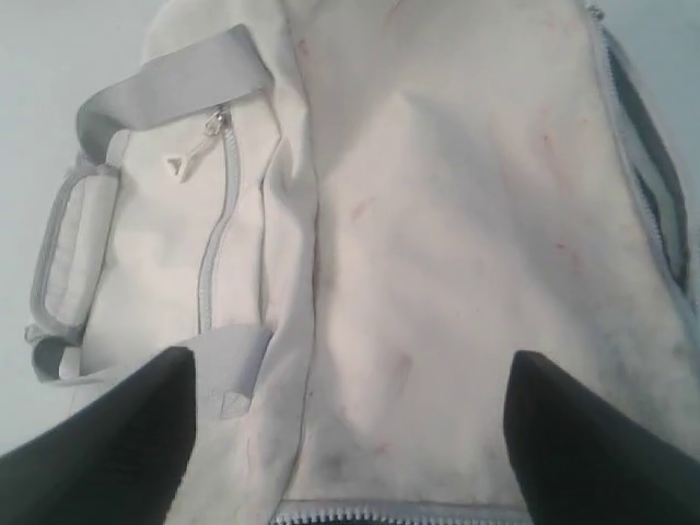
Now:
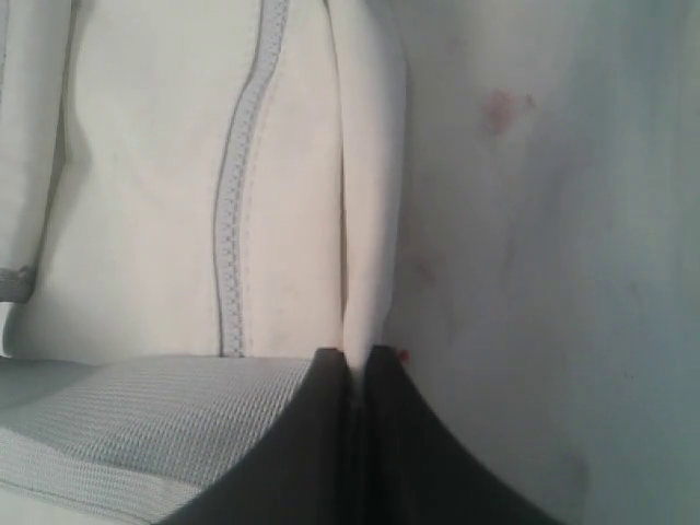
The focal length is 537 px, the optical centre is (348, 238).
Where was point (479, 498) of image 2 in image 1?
on the gripper
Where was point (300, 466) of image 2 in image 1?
on the gripper
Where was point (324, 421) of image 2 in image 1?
on the gripper
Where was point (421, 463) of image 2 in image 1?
on the gripper
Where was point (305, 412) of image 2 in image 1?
on the gripper
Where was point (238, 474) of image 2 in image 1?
on the gripper
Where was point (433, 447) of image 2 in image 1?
on the gripper
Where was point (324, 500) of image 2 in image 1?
on the gripper
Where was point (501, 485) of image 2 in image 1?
on the gripper
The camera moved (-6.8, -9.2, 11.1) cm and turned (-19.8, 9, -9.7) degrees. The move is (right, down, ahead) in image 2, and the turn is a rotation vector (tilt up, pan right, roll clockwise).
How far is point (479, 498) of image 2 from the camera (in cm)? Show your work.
In image 1: it moves with the camera, so can't triangulate
Depth ≈ 6.6 cm
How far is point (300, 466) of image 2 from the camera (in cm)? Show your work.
In image 1: it moves with the camera, so can't triangulate
Depth ≈ 7.2 cm
